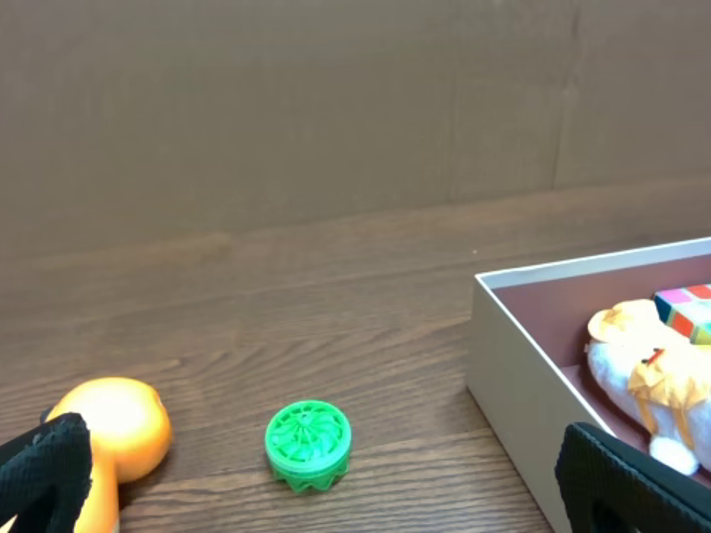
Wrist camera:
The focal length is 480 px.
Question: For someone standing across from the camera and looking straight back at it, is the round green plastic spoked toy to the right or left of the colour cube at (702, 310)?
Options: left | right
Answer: right

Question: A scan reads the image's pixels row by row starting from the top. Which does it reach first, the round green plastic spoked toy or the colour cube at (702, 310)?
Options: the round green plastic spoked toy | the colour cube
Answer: the colour cube

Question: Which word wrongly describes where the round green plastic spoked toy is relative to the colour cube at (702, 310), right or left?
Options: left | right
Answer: right

